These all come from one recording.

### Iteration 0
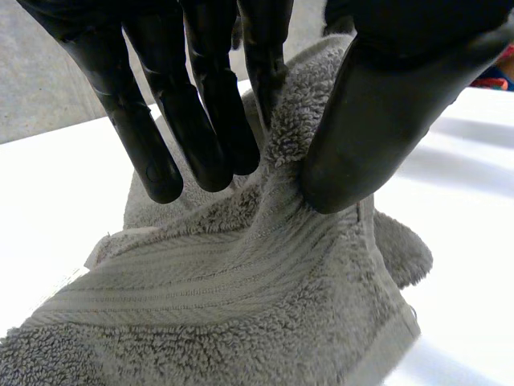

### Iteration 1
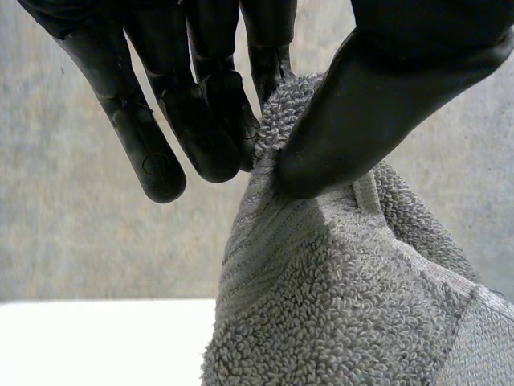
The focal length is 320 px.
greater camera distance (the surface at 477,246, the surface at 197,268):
The surface at 477,246
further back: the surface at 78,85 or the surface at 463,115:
The surface at 463,115
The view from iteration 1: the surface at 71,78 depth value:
62.0 cm
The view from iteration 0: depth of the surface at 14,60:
61.7 cm
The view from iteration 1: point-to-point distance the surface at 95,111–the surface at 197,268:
39.9 cm
